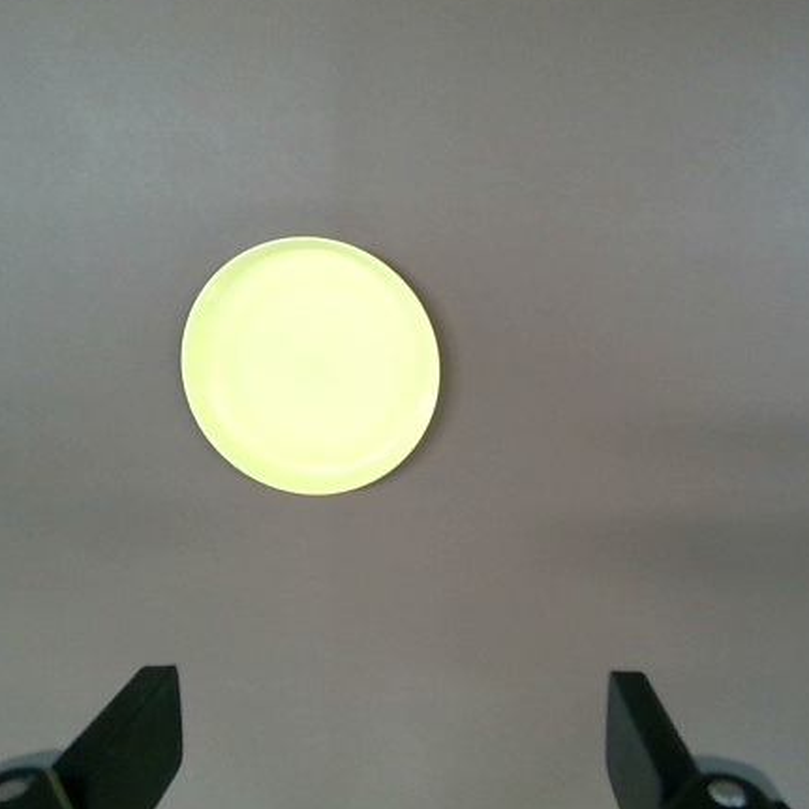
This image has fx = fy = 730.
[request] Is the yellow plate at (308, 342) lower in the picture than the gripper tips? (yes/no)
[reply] No
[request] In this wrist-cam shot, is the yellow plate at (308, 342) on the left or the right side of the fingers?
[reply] Left
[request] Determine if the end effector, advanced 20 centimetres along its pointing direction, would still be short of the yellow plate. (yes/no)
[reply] Yes
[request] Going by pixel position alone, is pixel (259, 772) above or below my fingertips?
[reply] Below
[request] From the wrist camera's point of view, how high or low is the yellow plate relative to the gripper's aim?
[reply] Up 7.7 centimetres
